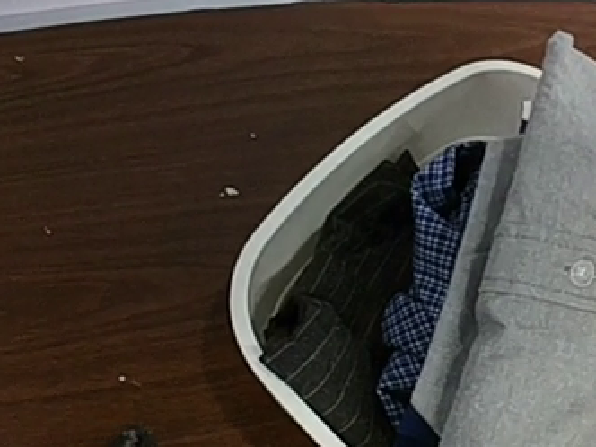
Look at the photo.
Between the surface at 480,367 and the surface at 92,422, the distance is 23.0 cm.
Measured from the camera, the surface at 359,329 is 32.8 cm away.
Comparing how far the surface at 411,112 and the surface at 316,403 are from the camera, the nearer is the surface at 316,403.
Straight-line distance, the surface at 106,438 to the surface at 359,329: 16.2 cm.
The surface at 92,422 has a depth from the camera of 33.2 cm.
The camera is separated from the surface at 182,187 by 40.5 cm.
